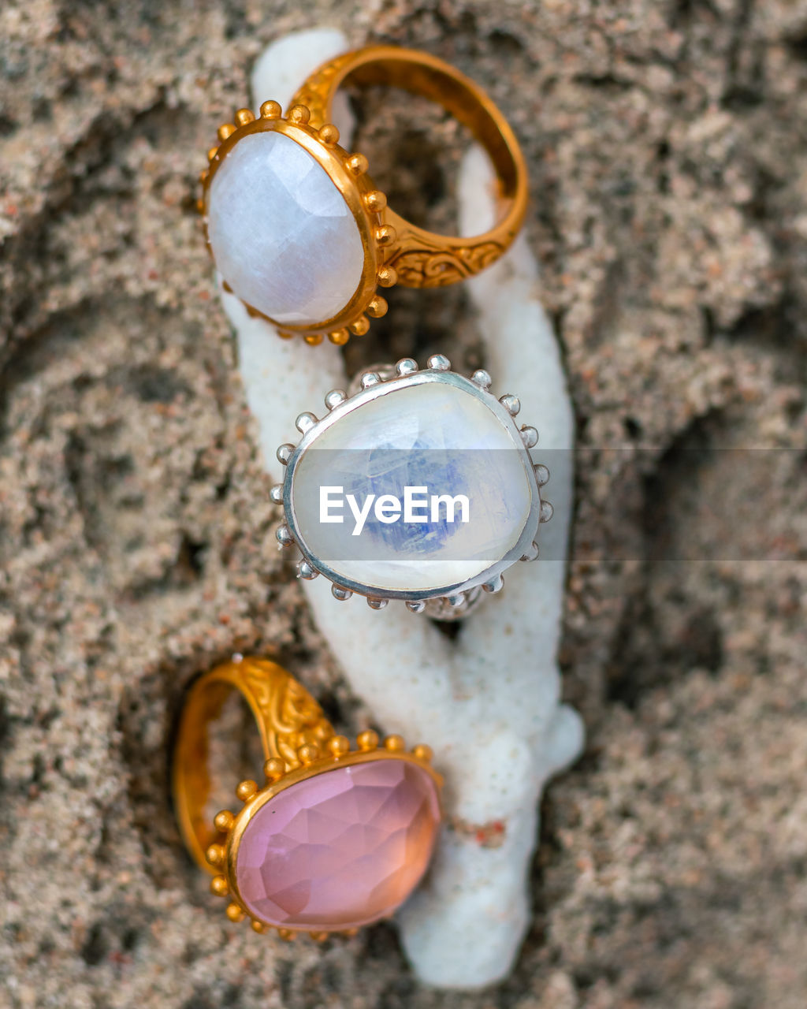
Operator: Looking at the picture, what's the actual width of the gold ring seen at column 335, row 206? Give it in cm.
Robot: 1.8
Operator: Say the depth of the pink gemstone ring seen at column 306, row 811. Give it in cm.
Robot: 11.5
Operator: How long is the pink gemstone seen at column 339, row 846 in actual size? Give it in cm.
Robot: 1.8
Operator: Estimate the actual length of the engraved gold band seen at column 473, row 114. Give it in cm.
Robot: 2.1
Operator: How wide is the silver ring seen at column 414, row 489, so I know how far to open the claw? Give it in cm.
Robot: 2.0
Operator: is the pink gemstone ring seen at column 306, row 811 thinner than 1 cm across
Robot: No
